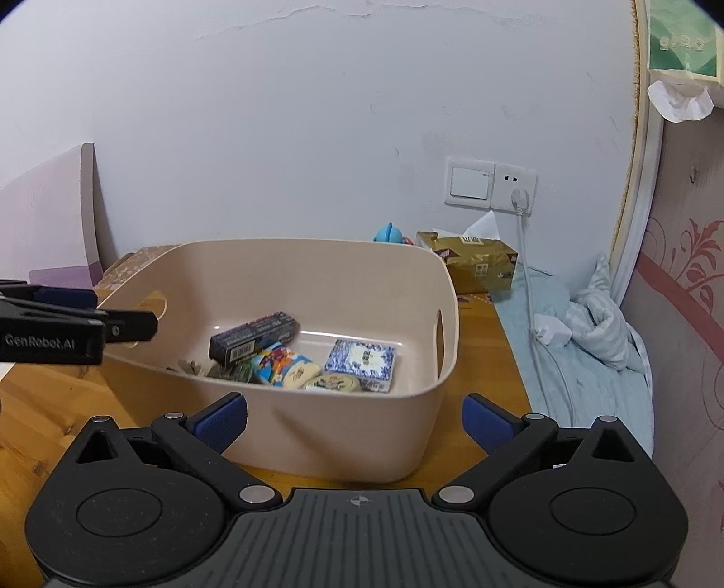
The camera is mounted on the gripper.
I want the depth gap: how far behind the colourful packet at (281, 364) is the wall socket at (516, 185)?
(A) 36 centimeters
(B) 13 centimeters
(C) 22 centimeters
(D) 8 centimeters
C
Seen from the camera, which is farther off, the long dark box at (254, 337) or the gold tissue box at (475, 262)?
(A) the gold tissue box
(B) the long dark box
A
What's the as-the-crow-flies distance from the colourful packet at (281, 364) to the long dark box at (254, 337)?
(A) 32 centimeters
(B) 16 centimeters
(C) 4 centimeters
(D) 8 centimeters
C
